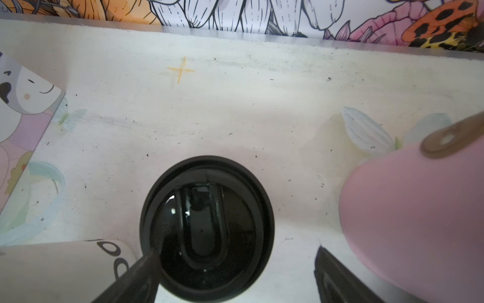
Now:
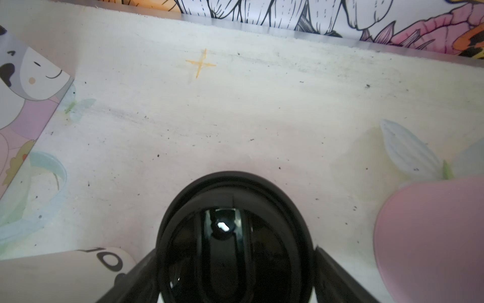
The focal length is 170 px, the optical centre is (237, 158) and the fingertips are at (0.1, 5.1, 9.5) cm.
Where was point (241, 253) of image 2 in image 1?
[215, 219]
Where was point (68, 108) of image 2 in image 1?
[61, 120]
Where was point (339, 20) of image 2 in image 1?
[302, 22]
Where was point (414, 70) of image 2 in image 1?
[368, 61]
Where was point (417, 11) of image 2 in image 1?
[366, 11]
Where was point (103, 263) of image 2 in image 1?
[103, 249]
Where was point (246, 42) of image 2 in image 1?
[221, 47]
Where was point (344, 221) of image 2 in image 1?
[314, 196]
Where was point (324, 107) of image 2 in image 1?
[292, 100]
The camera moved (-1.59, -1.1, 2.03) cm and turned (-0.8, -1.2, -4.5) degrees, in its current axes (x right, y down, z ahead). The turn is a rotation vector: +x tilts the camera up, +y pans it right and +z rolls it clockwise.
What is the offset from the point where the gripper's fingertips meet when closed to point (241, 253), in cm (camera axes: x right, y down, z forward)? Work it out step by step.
In image 1: (215, 219)
Lens distortion: small
Corrected for the turn = (215, 219) rotated by (0.8, 1.2, 4.5) degrees = (214, 214)
Parallax in y = 214 − 253 = -39 px
Pixels from centre = 214 − 158 = 56 px
Depth = (focal length × move down − pixels from centre × move ahead) ÷ parallax = (170 × (-1.1) − 56 × 2.03) ÷ (-39) = (-187 − 113.68) ÷ (-39) = -300.68 ÷ (-39) = 7.7 cm
Right of the camera ≈ 0.2 cm
Down from the camera ≈ 4.0 cm
Offset = (right, down, depth) − fingertips = (0.2, 4.0, 7.7) − (0.1, 5.1, 9.5) = (0.1, -1.1, -1.8) cm
Would the fingertips close on that exact spot? maybe
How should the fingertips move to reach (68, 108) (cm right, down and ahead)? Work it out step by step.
In image 1: (61, 120)
Lens distortion: small
Corrected for the turn = (61, 120) rotated by (0.8, 1.2, 4.5) degrees = (71, 105)
Parallax in x = 71 − 68 = 3 px, too small to triangulate
Estimated depth ≈ 19.2 cm
Right of the camera ≈ -19.2 cm
Down from the camera ≈ -5.2 cm
Offset = (right, down, depth) − fingertips = (-19.2, -5.2, 19.2) − (0.1, 5.1, 9.5) = (-19.3, -10.3, 9.7) cm
Would the fingertips close on that exact spot? no
